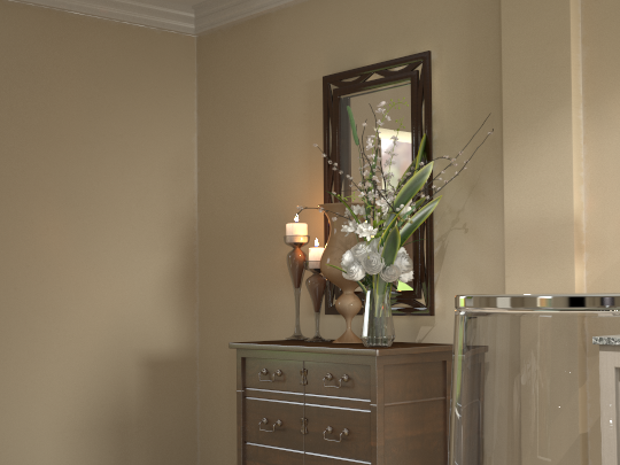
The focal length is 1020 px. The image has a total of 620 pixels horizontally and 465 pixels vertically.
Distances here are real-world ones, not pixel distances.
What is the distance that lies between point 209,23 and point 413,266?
1785mm

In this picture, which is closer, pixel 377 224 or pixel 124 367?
pixel 377 224

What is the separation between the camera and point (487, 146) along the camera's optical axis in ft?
11.9

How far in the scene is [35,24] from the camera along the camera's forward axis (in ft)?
14.7

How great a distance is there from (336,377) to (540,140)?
1067 mm

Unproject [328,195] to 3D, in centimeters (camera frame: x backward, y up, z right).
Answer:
(-421, 15, 8)

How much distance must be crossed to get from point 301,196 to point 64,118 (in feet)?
3.64

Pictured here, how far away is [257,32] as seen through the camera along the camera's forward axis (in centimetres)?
466

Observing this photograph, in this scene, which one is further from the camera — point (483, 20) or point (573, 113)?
point (483, 20)

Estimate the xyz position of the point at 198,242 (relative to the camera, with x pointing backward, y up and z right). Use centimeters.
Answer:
(-497, -5, -54)

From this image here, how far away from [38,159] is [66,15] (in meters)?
0.66

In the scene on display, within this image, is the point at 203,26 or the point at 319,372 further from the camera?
the point at 203,26

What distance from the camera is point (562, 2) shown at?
3.33 metres

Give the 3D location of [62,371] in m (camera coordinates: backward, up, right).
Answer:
(-4.47, -0.61, -1.08)

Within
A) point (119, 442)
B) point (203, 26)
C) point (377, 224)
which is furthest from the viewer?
point (203, 26)

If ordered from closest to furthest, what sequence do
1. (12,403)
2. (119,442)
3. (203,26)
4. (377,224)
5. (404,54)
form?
(377,224) < (404,54) < (12,403) < (119,442) < (203,26)

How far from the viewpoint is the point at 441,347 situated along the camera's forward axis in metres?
3.56

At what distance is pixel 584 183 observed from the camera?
3309mm

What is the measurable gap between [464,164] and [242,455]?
1.39 metres

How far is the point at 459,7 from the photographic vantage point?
3747 mm

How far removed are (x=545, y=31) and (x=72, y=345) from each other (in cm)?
245

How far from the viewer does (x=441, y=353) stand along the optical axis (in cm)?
359

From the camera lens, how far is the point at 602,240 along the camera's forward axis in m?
3.25
